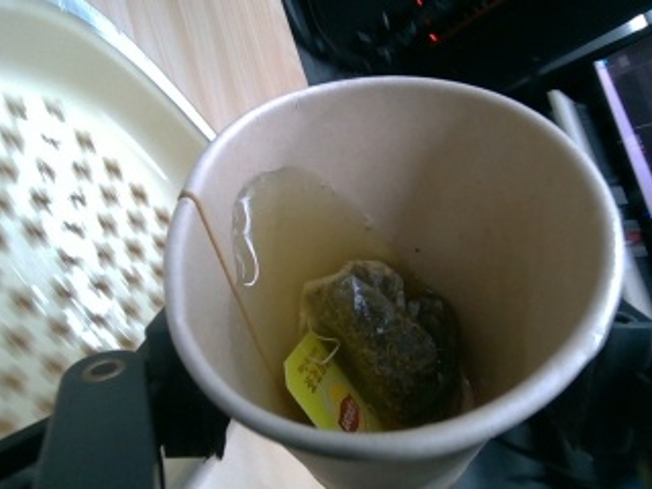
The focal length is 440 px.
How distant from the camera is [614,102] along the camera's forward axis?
1571mm

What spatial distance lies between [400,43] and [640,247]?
124.0 cm

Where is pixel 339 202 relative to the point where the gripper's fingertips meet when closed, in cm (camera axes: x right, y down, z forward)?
(-0.9, -2.0, 0.6)

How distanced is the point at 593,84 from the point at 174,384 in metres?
1.933

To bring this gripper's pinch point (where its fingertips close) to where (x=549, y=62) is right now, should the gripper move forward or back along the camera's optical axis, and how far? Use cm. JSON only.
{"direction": "forward", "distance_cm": 135.1}

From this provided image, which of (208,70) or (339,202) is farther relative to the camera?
(208,70)

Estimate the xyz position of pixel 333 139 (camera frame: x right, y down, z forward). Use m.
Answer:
(0.002, -0.024, 0.099)

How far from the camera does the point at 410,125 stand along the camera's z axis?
0.097 meters

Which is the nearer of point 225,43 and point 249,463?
point 249,463

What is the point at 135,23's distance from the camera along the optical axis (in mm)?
323

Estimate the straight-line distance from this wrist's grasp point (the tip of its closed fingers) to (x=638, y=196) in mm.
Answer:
1858

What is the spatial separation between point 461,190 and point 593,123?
1853mm

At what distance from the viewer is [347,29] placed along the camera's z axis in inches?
64.18

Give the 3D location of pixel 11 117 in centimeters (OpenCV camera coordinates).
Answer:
(-16.9, -6.8, 24.1)

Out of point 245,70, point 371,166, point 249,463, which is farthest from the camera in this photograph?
point 245,70

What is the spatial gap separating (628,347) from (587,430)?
0.67 inches

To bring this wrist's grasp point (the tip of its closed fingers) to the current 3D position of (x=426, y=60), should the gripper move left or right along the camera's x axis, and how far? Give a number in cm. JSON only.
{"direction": "right", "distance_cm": 45.0}

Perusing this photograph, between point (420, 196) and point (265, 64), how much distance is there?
14.00 inches

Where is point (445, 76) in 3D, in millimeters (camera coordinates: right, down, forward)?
(502, -707, 1840)

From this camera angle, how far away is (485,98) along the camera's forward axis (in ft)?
0.286

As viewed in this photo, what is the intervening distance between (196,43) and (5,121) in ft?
0.563

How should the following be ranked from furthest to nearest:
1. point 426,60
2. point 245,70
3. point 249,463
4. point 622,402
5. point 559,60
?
point 426,60 → point 559,60 → point 245,70 → point 249,463 → point 622,402

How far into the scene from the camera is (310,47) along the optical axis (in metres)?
1.723

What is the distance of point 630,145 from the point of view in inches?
61.44

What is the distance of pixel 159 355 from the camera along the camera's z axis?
0.233 feet

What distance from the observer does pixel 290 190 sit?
3.99 inches
